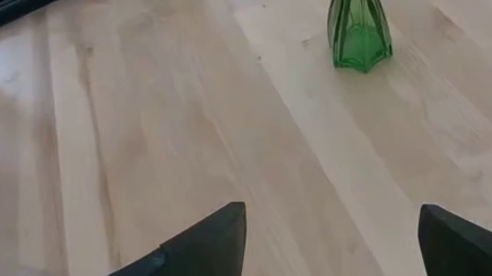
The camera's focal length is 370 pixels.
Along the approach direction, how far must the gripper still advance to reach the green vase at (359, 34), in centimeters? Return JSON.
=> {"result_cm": 27.2}
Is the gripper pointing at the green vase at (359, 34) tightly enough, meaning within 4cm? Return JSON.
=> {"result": false}
